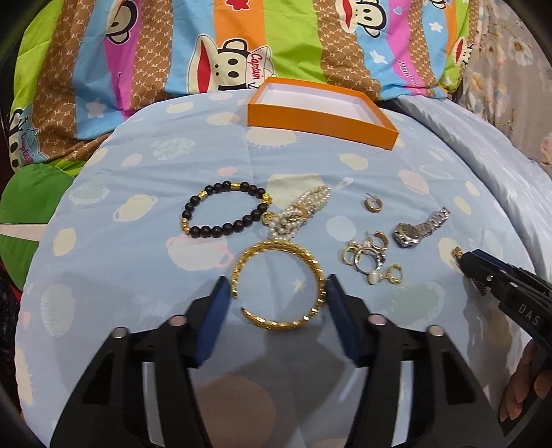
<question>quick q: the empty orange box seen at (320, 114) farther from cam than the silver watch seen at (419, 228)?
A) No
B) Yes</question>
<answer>B</answer>
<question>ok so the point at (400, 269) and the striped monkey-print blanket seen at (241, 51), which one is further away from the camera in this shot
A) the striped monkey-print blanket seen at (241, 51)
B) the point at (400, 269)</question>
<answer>A</answer>
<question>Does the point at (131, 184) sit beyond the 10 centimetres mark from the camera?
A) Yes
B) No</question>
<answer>A</answer>
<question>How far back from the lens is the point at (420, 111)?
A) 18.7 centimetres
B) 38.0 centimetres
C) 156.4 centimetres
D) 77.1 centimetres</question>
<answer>B</answer>
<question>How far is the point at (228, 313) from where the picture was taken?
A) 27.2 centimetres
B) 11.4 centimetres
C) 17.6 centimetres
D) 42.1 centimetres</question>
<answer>B</answer>
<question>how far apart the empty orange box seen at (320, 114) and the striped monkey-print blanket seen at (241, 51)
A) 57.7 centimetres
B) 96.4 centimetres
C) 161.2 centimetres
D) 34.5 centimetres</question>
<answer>D</answer>
